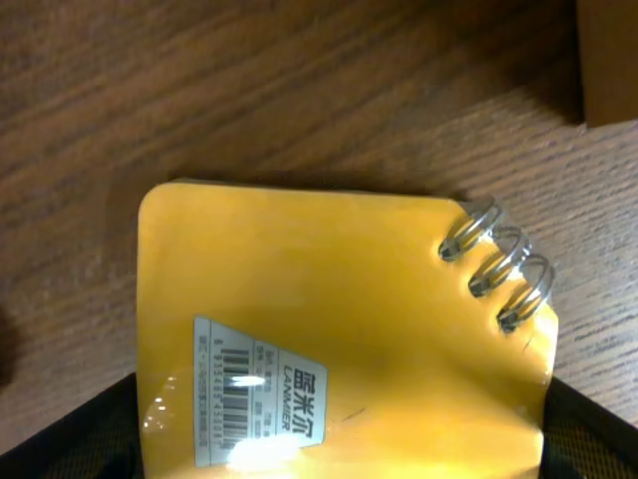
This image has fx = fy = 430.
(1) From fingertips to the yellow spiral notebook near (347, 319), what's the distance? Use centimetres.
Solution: 2.6 centimetres
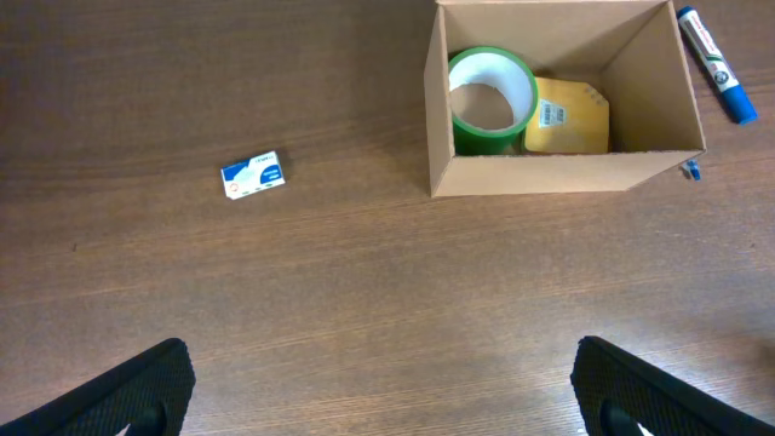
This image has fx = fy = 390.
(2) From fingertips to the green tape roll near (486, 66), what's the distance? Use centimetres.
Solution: 34.6 centimetres
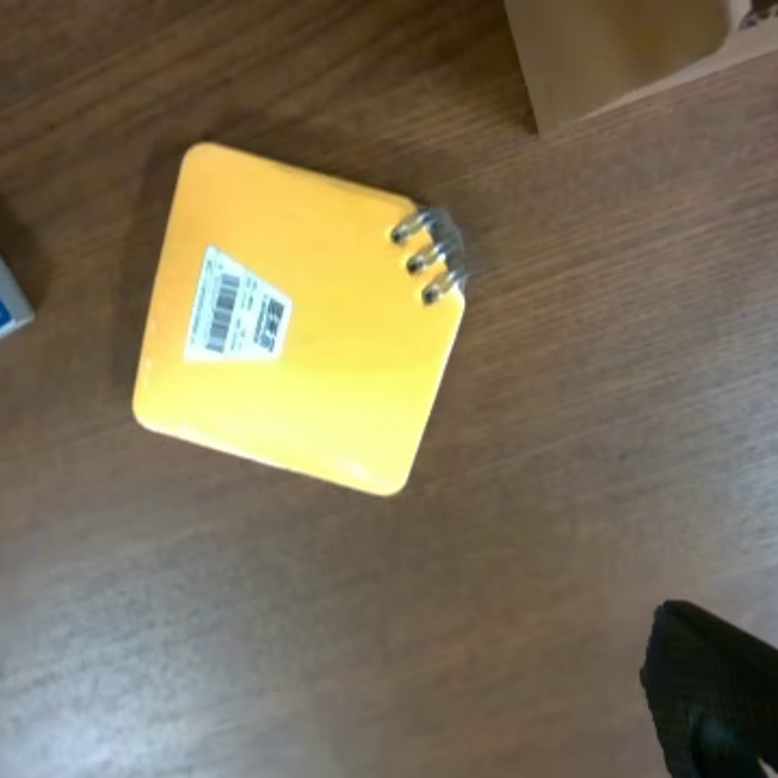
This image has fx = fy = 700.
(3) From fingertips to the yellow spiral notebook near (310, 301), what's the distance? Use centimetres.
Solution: 10.5 centimetres
